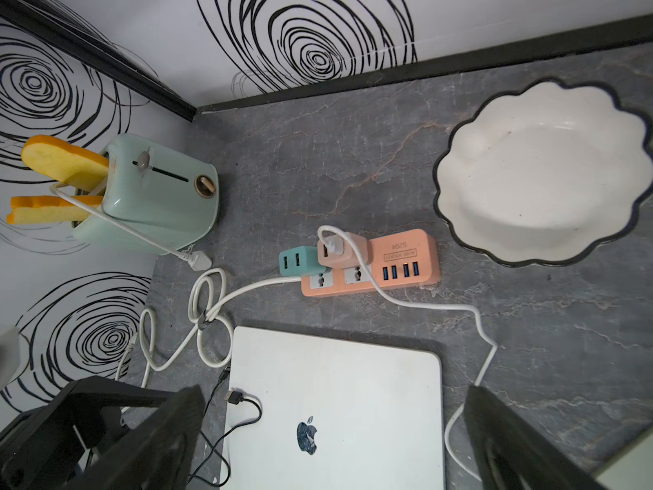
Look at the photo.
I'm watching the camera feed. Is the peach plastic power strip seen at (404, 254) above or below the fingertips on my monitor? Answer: Above
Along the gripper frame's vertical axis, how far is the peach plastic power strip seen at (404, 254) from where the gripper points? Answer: 0.042 metres down
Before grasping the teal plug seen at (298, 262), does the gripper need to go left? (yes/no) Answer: Yes
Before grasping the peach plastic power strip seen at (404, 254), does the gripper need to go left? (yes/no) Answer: No
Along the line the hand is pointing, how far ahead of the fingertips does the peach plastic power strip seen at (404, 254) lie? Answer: 0.178 metres
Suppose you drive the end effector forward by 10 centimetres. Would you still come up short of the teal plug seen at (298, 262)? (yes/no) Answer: Yes
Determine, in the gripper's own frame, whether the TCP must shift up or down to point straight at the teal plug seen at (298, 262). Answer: Down
